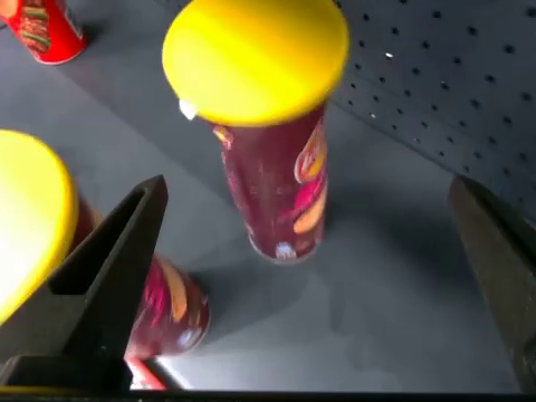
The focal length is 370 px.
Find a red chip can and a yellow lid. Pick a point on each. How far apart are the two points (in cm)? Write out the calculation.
Red chip can: pixel (41, 24), depth ≈ 39.1 cm
Yellow lid: pixel (255, 51), depth ≈ 13.9 cm
Difference across the image ≈ 27.5 cm
Depth difference = 39.1 − 13.9 = 25.2 cm
Distance = √(difference across the image² + depth difference²) = √(27.5² + 25.2²) = 37.3 cm
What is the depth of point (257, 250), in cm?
32.4
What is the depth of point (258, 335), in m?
0.292
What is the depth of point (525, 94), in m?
0.254
